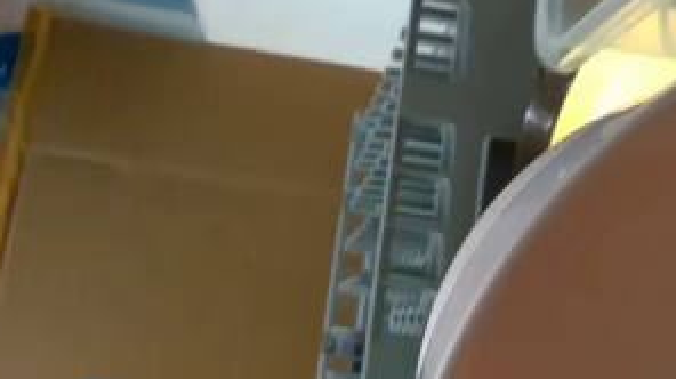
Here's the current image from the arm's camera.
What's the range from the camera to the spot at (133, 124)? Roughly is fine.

1.20 m

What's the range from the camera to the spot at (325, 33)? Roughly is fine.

1.09 m

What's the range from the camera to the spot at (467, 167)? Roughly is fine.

0.52 m

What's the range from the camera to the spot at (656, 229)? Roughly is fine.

0.11 m

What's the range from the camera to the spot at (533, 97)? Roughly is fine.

0.49 m

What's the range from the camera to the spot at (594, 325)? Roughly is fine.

0.12 m

